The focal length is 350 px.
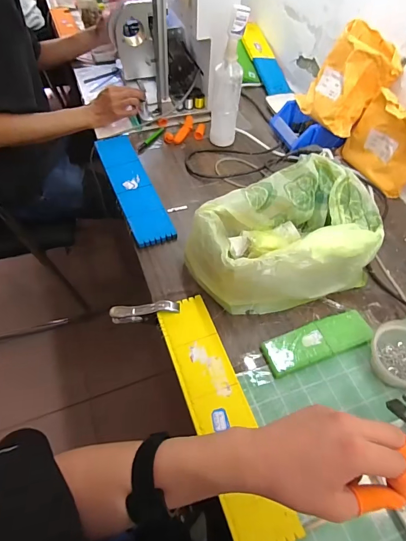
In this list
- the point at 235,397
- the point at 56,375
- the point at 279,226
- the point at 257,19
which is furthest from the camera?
the point at 56,375

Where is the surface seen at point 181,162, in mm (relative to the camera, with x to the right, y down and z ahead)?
(-52, -255, 829)

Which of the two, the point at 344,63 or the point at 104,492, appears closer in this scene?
the point at 104,492

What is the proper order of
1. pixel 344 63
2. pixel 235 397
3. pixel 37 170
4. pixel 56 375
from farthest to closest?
pixel 56 375, pixel 37 170, pixel 344 63, pixel 235 397

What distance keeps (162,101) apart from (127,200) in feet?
1.016

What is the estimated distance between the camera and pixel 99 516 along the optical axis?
31.6cm

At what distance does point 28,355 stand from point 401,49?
1.349 metres

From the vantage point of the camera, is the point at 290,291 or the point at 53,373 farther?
the point at 53,373

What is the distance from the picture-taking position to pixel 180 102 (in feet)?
2.972

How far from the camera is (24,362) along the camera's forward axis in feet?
3.972

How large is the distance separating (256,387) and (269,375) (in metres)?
0.029

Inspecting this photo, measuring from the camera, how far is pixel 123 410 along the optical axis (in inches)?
44.82

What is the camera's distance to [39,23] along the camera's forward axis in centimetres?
141.8

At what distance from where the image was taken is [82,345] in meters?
1.275

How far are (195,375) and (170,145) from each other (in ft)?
1.956

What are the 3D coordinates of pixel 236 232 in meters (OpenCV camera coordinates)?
(0.062, -0.070, 0.641)

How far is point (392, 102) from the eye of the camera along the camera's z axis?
70.1cm

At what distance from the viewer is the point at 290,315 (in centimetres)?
60.3

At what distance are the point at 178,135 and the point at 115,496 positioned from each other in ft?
2.538

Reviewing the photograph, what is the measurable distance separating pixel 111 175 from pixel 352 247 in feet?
1.708

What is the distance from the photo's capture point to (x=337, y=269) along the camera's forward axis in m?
0.573

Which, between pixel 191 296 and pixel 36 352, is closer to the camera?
pixel 191 296

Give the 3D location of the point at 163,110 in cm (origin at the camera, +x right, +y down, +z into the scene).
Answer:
(-9.9, -40.4, 88.4)
